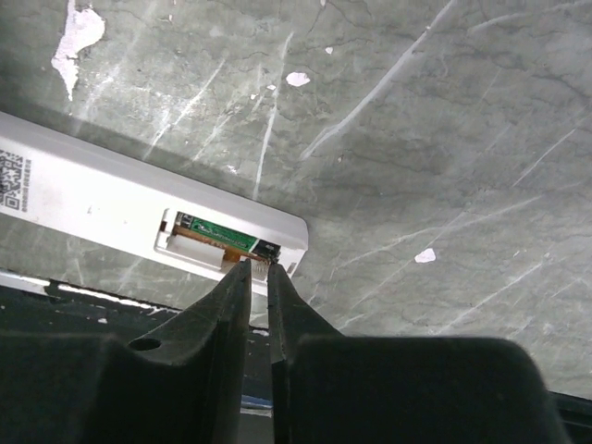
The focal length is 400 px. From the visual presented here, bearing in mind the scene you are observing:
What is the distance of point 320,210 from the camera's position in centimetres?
18.5

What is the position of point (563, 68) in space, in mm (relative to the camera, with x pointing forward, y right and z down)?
(155, 100, -57)

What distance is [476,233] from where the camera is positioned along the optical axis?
19.4cm

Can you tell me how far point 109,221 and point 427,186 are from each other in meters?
0.136

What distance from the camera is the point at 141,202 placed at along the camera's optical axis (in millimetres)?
156

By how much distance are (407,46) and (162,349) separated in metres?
0.134

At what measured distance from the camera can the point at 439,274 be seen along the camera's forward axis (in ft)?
0.680

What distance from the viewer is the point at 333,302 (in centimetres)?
21.6

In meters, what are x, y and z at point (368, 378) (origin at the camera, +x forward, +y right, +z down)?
(0.032, 0.006, 0.012)

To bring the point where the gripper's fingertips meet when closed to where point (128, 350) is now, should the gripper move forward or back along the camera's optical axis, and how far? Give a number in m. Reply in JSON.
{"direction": "back", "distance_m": 0.115}

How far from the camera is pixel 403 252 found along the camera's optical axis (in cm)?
19.9

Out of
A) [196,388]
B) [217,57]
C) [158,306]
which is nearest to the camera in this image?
[196,388]

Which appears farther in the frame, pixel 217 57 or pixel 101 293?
pixel 101 293

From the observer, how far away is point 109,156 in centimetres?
15.9

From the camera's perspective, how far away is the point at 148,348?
68mm

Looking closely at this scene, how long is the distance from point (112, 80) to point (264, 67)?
59mm

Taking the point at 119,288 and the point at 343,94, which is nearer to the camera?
the point at 343,94

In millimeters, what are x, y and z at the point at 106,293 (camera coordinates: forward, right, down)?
(209, -101, 38)

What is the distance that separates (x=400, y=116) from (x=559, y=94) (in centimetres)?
6.1

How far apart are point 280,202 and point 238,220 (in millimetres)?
26

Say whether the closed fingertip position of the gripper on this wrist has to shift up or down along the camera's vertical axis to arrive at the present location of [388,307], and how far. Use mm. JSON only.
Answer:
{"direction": "down", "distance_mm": 28}

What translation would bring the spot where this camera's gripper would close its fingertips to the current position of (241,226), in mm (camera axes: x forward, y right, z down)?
(15, -8, -16)

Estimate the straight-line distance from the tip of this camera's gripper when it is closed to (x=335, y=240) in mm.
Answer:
56

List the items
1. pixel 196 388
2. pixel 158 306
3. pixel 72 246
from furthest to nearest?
pixel 158 306, pixel 72 246, pixel 196 388

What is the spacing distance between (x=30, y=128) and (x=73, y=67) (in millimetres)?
30

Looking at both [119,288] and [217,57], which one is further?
[119,288]

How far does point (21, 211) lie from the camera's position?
0.156 metres
